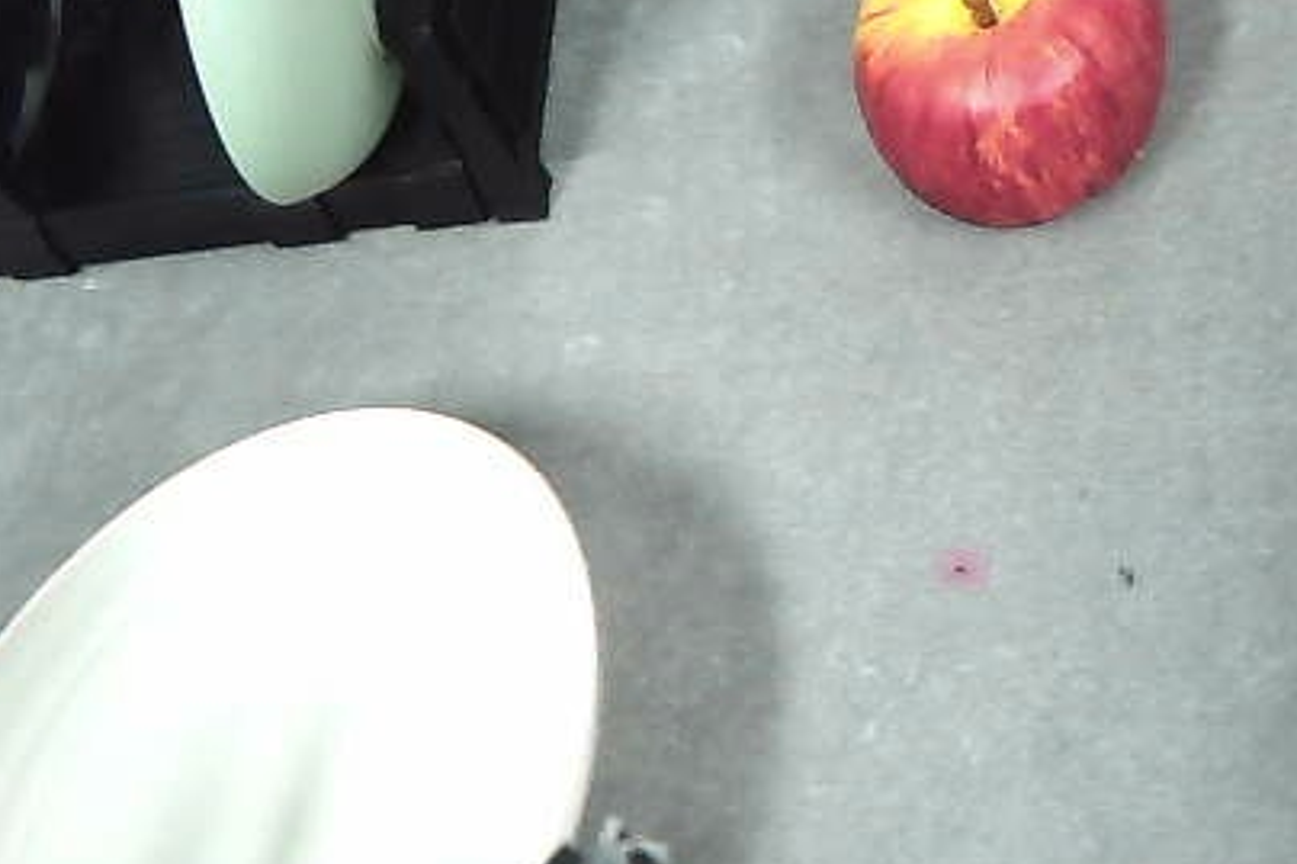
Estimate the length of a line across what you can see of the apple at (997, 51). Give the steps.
True size ~ 6.9 cm
Edge pixels: (855, 51), (1166, 51)
Size in pixels = 1166 - 855 = 311 px
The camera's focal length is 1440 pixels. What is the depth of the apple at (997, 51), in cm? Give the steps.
Depth = focal length * true size / size in pixels = 1440 * 6.9 / 311 = 31.9 cm
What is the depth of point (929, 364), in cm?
36.7
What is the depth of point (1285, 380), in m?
0.336
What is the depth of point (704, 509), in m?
0.374
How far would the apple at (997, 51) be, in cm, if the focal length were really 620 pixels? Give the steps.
Depth = focal length * true size / size in pixels = 620 * 6.9 / 311 = 13.8 cm
